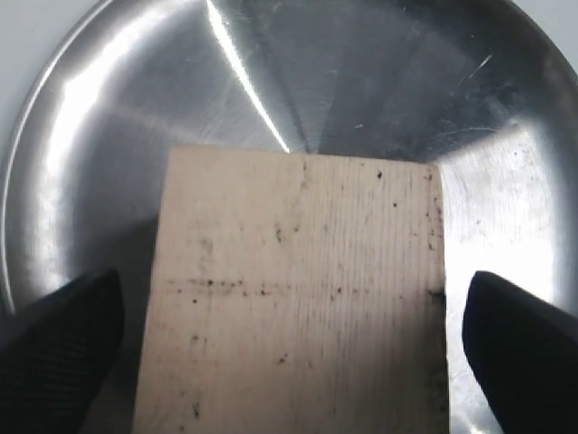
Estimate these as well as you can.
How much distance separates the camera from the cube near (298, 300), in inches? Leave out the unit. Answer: 4.6
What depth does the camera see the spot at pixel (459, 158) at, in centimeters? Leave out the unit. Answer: 20.9
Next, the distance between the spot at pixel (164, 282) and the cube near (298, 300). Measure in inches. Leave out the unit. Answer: 1.4
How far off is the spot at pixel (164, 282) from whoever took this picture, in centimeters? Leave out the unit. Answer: 11.6
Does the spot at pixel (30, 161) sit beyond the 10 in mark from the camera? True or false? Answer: False.
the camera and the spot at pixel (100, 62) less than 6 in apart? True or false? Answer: False.
